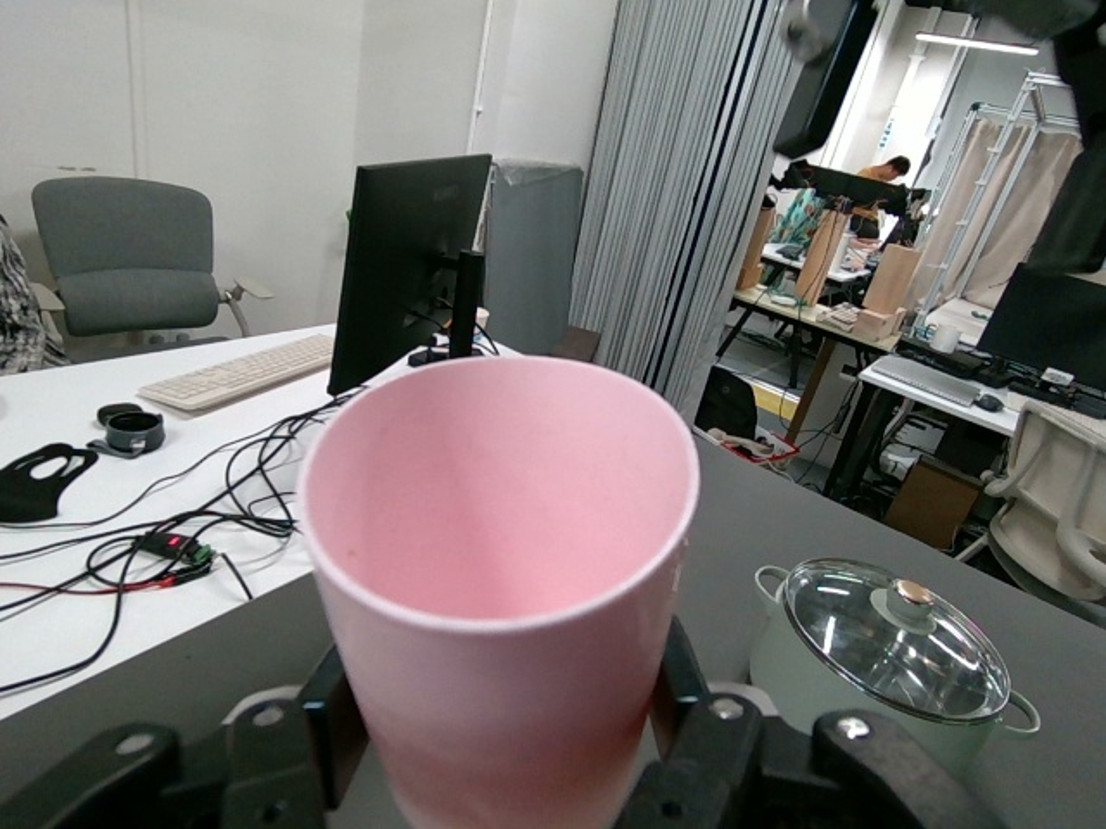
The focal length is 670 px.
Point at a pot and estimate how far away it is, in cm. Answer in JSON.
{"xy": [858, 638], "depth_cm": 67.8}
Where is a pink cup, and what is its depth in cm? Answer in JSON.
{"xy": [502, 501], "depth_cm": 15.2}
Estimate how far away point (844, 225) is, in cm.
263.5
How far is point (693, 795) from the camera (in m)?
0.086
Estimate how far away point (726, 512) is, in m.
1.146
